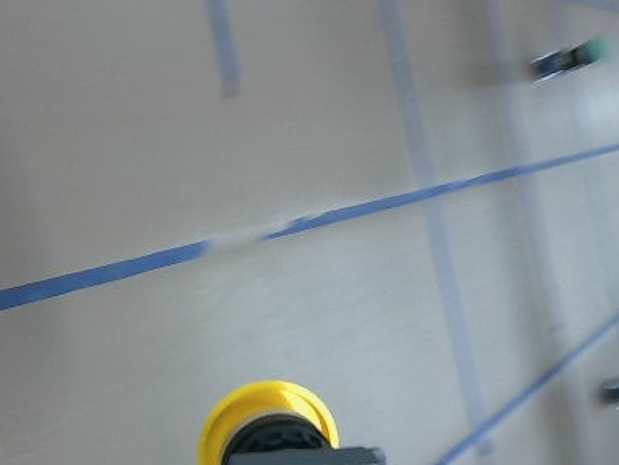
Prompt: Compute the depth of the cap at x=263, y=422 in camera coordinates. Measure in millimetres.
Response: The depth is 190 millimetres.

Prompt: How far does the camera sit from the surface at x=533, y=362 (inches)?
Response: Maybe 39.0 inches.

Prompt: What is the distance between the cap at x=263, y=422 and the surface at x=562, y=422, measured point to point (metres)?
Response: ~0.938 metres

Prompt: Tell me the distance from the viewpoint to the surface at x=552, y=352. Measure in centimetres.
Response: The depth is 105.4 centimetres.

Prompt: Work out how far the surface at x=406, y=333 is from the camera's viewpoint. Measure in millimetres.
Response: I'd estimate 743 millimetres.

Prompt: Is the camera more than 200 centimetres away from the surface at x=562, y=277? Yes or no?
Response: No.

